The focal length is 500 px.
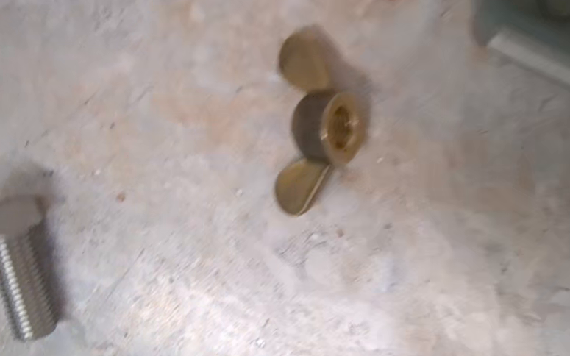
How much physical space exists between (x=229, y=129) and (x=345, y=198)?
0.160ft

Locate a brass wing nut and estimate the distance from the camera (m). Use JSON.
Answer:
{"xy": [318, 122], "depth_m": 0.158}

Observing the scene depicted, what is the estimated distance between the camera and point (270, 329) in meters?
0.19

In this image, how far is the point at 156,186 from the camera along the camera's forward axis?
196mm

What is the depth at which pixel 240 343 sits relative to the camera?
191 mm

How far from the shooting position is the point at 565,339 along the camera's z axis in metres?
0.16

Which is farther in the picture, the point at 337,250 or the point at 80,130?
the point at 80,130

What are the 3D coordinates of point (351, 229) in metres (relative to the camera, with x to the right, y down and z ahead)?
(0.025, 0.018, 0.178)

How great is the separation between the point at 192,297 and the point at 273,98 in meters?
0.08

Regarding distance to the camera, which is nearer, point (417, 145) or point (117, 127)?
point (417, 145)

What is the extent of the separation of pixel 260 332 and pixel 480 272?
85 millimetres

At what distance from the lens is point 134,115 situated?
0.20 meters

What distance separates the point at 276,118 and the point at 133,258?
0.08m

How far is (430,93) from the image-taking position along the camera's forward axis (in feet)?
0.55

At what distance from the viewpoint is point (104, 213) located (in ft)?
0.66

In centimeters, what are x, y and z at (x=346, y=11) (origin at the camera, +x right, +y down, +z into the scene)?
(2.2, -5.3, 17.4)

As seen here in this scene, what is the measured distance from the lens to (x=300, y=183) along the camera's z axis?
0.568 feet
